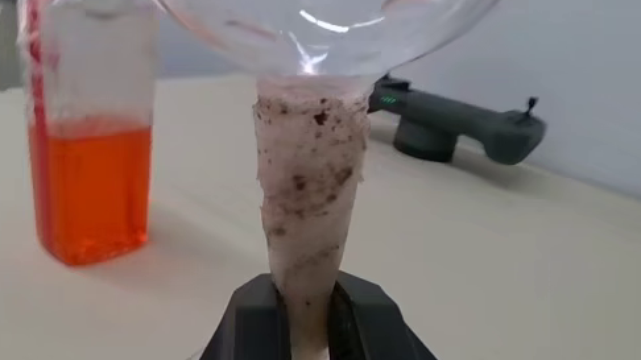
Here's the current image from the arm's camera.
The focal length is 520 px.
true width of the drink at pixel (89, 161) (cm) ... 6
range to the drink at pixel (89, 161) (cm) ... 26
